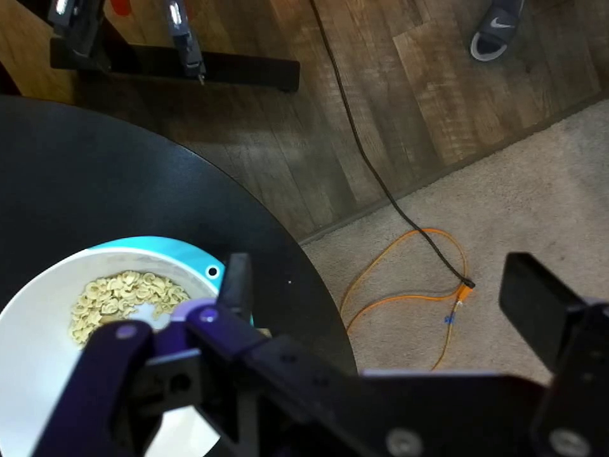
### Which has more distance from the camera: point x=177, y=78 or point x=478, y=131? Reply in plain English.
Point x=478, y=131 is further.

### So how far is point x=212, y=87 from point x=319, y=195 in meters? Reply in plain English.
approx 0.46 m

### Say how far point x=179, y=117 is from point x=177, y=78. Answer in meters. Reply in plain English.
My estimate is 0.13 m.

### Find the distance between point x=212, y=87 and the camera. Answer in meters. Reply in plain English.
Roughly 1.39 m.

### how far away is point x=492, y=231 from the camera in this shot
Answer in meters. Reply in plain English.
Looks like 1.54 m.

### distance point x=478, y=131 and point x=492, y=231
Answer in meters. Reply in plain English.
Around 0.33 m.

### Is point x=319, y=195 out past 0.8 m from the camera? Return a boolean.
true

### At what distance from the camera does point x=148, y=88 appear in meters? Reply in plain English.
Point x=148, y=88 sits about 1.37 m away.

